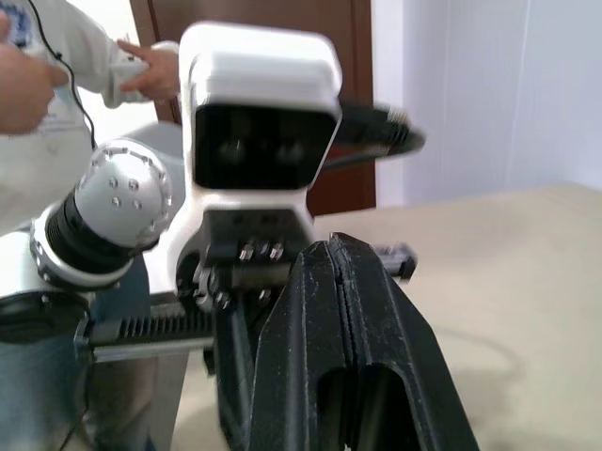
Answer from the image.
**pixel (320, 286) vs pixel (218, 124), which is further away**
pixel (218, 124)

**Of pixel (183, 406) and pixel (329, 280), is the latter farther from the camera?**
no

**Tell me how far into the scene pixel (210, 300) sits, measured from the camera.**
12.3 centimetres

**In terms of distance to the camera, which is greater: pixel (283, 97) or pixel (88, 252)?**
pixel (88, 252)

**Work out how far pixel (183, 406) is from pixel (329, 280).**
31.6 centimetres

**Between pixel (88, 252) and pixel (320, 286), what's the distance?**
21.0 centimetres

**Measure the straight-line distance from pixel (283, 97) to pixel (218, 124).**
2.0 centimetres

